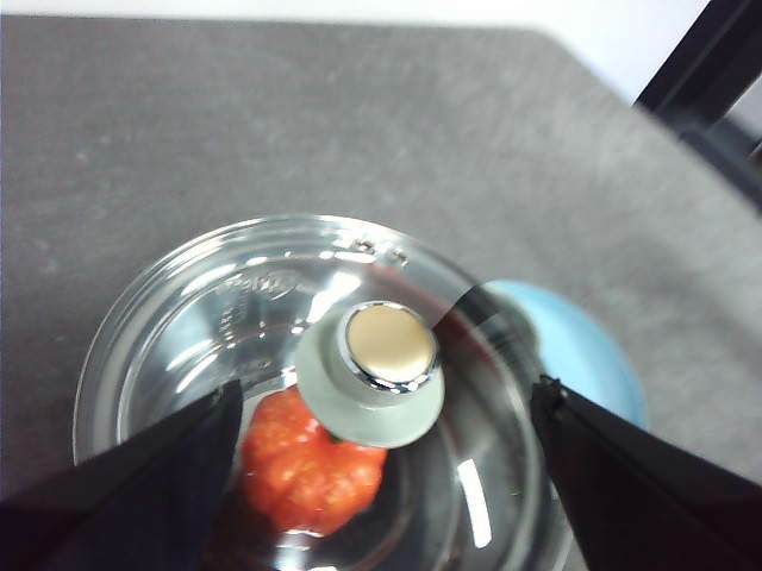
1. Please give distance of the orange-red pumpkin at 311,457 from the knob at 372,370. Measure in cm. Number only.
8.0
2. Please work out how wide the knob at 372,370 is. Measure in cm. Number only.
4.3
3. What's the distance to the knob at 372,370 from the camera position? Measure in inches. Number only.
8.5
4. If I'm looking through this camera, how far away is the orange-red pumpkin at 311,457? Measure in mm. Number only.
268
